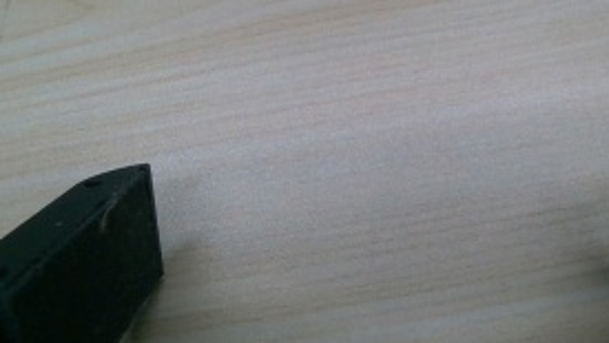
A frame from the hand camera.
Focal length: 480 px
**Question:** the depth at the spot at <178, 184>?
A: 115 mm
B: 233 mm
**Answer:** A

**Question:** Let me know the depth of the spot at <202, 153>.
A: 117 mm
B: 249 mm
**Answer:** A

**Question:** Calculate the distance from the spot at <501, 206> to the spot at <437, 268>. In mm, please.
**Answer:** 21 mm.

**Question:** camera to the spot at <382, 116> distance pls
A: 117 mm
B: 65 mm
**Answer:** A

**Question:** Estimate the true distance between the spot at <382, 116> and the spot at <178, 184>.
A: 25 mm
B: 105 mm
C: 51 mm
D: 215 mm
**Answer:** C

